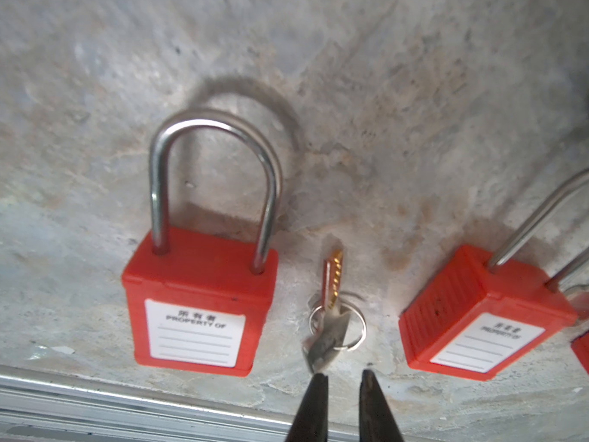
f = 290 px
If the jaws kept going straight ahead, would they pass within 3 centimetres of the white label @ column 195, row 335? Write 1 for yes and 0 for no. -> 0
